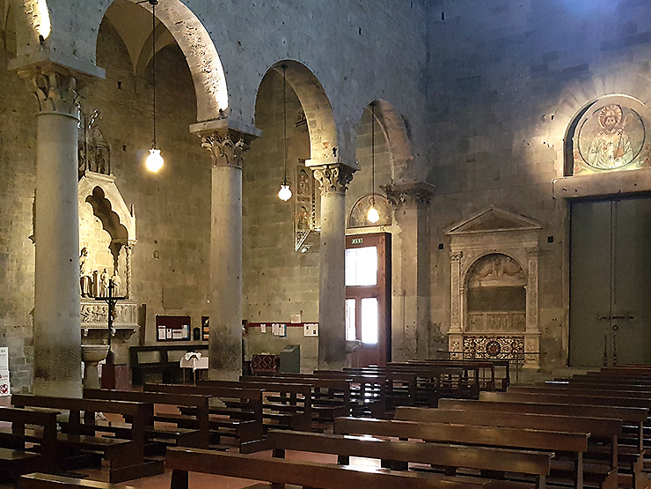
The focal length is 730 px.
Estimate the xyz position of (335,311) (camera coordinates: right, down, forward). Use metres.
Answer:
(0.19, 1.26, 13.80)

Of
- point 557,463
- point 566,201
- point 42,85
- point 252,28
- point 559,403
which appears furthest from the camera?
point 566,201

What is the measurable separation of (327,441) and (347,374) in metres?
6.48

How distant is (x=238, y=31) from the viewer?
37.7ft

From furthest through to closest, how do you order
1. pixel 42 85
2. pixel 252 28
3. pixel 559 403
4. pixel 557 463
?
1. pixel 252 28
2. pixel 42 85
3. pixel 559 403
4. pixel 557 463

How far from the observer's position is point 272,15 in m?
12.2

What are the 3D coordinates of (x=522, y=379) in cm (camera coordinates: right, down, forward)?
(416, 283, 1547)

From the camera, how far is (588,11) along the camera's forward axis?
15.3 metres

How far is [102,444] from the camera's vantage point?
6.30 meters

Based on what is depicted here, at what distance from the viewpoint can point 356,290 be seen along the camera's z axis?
18067mm

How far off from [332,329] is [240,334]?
112 inches

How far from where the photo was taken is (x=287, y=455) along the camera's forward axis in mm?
7725

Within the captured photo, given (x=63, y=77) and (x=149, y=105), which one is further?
(x=149, y=105)

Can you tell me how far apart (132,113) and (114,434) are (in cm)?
1060

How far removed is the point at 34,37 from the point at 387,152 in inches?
426

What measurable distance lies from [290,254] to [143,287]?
158 inches

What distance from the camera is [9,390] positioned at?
1367 centimetres

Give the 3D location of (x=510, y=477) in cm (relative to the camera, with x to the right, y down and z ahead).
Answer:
(142, 178, 565)

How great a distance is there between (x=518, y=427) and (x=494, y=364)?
7.36m

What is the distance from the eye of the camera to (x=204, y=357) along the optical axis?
1743cm

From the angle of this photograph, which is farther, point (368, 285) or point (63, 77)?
point (368, 285)

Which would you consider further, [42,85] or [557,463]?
[42,85]

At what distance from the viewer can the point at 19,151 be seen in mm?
14480
